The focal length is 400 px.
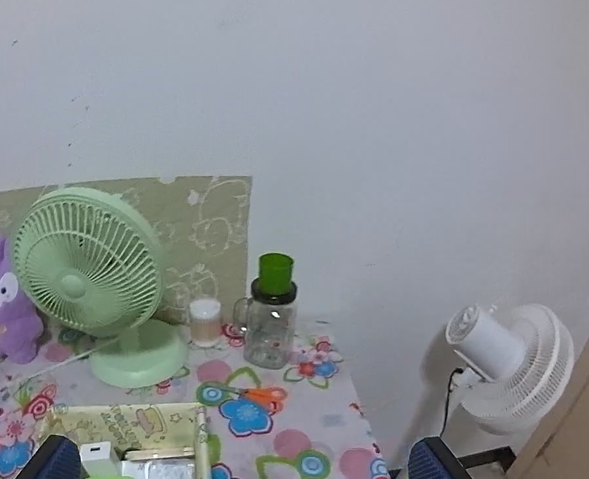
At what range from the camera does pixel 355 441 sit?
1.701 feet

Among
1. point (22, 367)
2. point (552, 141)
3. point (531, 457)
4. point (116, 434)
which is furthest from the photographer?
point (531, 457)

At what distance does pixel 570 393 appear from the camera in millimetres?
1025

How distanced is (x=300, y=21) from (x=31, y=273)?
1.768ft

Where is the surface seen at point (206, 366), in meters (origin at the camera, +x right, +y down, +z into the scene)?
(-0.146, 0.210, 0.635)

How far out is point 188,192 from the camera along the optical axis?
0.656m

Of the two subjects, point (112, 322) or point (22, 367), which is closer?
point (112, 322)

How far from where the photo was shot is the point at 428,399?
99.5 cm

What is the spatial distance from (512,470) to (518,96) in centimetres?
128.8

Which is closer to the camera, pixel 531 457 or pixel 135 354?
pixel 135 354

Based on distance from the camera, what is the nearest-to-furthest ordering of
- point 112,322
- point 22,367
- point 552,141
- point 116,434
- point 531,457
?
point 116,434
point 112,322
point 22,367
point 552,141
point 531,457

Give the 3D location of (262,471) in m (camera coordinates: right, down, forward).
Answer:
(-0.036, 0.296, 0.455)

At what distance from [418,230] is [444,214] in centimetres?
6.5

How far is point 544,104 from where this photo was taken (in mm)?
714

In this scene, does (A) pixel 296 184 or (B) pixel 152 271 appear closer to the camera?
(B) pixel 152 271

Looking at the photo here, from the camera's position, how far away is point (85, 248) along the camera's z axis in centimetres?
42.1

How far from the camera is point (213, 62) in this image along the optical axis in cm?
58.2

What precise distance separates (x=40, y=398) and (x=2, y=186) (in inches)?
14.74

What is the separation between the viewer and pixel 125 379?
0.569 metres

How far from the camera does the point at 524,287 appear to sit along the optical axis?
2.962 feet

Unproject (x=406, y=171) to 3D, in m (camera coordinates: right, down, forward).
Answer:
(0.206, -0.131, 0.721)

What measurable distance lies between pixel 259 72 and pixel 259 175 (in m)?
0.175

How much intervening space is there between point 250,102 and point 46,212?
0.353 m
